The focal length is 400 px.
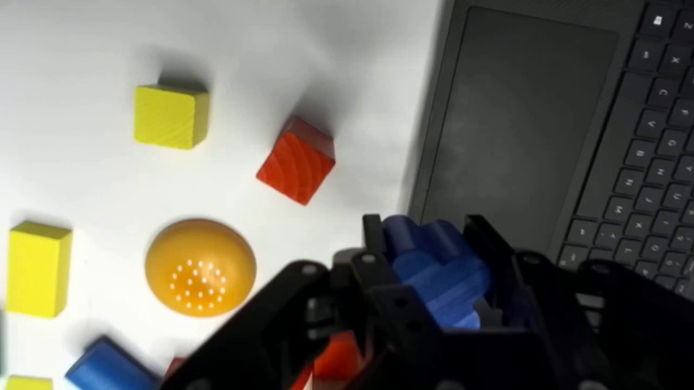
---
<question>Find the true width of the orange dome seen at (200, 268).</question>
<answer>About 70 mm across.</answer>
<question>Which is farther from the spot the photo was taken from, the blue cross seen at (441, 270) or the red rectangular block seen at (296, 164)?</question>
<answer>My answer is the red rectangular block.</answer>
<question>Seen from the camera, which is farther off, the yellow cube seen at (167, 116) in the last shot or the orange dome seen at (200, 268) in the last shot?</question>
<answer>That's the orange dome.</answer>
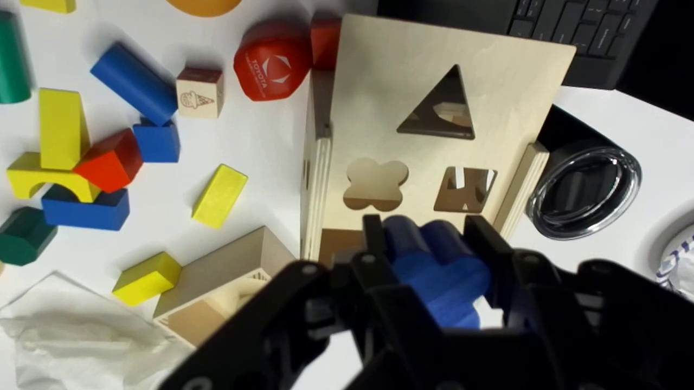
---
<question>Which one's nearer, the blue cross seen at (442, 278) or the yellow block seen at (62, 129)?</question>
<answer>The blue cross is closest.</answer>
